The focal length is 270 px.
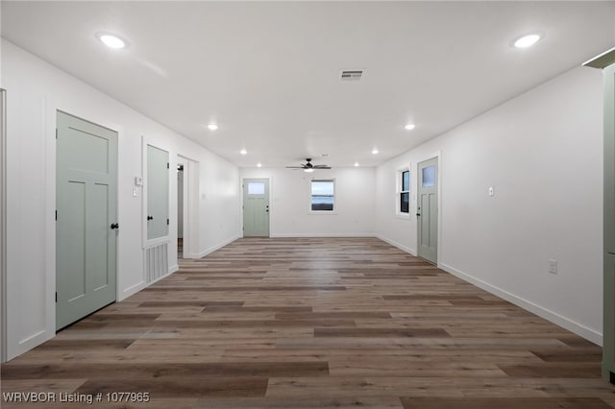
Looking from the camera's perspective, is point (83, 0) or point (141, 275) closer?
point (83, 0)

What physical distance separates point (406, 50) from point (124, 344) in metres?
3.52

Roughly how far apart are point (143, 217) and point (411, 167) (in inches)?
223

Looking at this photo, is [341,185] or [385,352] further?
[341,185]

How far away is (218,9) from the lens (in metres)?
1.78

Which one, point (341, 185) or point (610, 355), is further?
point (341, 185)

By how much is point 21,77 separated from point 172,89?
118 centimetres

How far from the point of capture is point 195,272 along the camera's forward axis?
4879 millimetres

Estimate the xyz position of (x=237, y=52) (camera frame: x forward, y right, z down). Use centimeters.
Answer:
(228, -59, -128)

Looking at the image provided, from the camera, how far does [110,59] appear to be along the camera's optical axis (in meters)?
2.39

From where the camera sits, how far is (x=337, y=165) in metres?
9.32

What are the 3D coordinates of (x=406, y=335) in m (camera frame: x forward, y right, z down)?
(2.54, 0.93, 1.23)

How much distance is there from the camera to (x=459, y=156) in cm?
452

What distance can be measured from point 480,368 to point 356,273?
9.11 feet

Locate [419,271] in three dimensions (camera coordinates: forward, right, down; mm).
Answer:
(4938, 2042, 1218)

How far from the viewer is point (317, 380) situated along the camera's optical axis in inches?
75.1

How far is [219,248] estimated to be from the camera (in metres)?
7.30

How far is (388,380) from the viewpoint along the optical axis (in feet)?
6.28

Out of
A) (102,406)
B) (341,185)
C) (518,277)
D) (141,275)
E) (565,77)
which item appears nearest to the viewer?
(102,406)

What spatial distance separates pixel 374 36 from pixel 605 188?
6.51 feet

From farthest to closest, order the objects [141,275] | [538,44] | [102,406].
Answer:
[141,275], [538,44], [102,406]

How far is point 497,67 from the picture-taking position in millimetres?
2547

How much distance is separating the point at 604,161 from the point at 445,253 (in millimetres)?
3367
